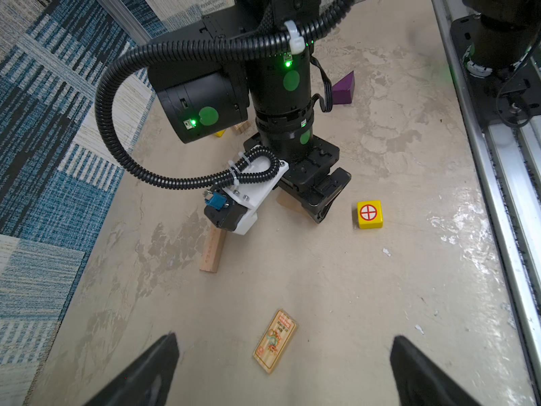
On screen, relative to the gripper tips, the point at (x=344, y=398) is lower.
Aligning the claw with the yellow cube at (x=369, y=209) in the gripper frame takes 11.4 cm to the right and 5.8 cm down.
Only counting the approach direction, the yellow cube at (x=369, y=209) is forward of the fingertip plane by 19.2 cm.
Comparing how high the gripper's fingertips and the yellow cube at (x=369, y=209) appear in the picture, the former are lower.
